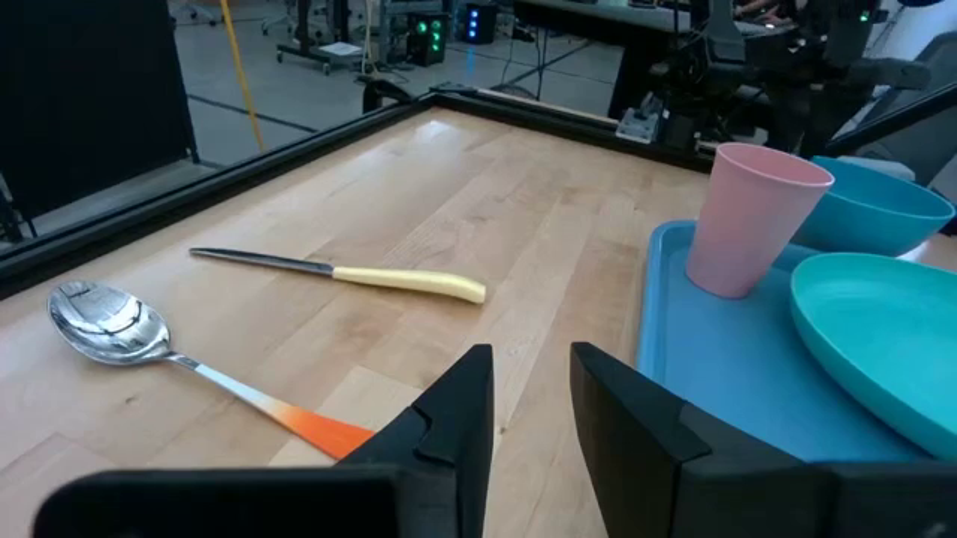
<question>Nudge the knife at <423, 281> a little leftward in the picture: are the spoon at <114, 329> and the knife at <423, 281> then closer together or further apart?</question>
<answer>Closer together.</answer>
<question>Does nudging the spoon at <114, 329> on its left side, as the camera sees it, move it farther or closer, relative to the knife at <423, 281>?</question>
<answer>Closer.</answer>
